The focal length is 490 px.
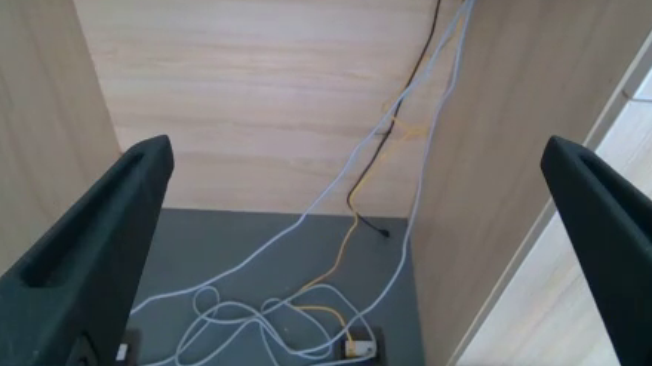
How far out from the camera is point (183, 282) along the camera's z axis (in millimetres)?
1219

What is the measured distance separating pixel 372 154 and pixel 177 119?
1.516 ft

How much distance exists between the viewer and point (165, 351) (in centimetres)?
111.9

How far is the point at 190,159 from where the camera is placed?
123.1 cm

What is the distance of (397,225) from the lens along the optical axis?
1.336m

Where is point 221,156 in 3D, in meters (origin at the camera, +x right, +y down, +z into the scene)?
(-0.254, -0.064, 1.222)

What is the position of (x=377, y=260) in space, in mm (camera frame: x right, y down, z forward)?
(130, 196, 1275)

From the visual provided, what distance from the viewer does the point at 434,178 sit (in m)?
1.108

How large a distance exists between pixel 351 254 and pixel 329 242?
6.6cm

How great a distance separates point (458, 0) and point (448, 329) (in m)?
0.618

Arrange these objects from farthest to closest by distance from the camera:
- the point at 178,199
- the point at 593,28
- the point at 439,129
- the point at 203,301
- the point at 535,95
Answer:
the point at 178,199
the point at 203,301
the point at 439,129
the point at 535,95
the point at 593,28

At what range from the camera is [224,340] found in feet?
3.732

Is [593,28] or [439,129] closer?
[593,28]

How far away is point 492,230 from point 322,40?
48.1 centimetres

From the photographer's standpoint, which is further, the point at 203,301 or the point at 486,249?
the point at 203,301

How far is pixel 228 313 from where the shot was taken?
117.7 cm

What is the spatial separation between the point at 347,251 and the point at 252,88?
1.598 feet

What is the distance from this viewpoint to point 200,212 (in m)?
1.349

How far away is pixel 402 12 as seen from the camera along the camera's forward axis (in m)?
0.921

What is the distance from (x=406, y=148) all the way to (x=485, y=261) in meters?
0.432

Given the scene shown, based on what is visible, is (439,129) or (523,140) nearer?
(523,140)

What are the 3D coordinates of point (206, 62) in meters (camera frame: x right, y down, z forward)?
(-0.244, -0.246, 1.020)

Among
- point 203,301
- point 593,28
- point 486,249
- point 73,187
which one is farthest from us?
point 203,301
